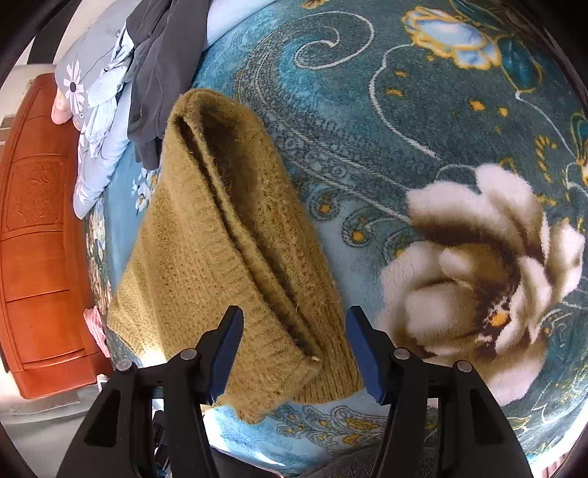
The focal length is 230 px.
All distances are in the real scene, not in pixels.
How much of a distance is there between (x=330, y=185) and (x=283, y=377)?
13.0 cm

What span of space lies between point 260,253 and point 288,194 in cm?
4.1

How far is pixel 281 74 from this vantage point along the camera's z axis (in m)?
0.15

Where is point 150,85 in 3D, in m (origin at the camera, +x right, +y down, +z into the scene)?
(-0.197, -0.230, 0.197)

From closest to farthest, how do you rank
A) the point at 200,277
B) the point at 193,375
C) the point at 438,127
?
the point at 193,375
the point at 438,127
the point at 200,277

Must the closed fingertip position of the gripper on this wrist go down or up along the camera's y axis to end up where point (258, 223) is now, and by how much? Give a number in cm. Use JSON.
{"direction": "up", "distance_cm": 5.5}

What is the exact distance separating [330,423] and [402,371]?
0.480ft

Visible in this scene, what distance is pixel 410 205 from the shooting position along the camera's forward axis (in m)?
0.12

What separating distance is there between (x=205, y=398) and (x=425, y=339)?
12.3cm

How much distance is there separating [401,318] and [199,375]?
0.11 meters

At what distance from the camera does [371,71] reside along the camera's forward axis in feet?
0.37

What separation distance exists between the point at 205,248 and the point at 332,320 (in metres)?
0.11

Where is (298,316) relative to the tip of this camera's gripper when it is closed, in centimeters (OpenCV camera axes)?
(0.2, 0.3, 0.6)

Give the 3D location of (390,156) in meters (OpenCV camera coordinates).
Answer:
(0.059, -0.059, 0.119)

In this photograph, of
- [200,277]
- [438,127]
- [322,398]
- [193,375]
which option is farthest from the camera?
[200,277]

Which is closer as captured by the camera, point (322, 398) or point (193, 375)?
point (193, 375)

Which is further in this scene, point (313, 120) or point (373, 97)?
point (313, 120)

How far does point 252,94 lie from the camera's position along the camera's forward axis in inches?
6.63

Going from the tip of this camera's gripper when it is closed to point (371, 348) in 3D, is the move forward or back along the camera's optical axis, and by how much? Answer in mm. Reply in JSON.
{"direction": "back", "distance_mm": 50}

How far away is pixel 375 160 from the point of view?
0.12 meters

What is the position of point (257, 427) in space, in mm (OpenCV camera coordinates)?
(-44, 213, 211)

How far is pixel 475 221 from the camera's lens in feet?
0.31

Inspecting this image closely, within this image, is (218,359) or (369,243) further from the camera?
(369,243)

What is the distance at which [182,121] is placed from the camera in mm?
117

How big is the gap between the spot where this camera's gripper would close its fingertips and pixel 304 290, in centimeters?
1.5

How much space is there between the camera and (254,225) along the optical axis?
146mm

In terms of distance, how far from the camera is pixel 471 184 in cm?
9.4
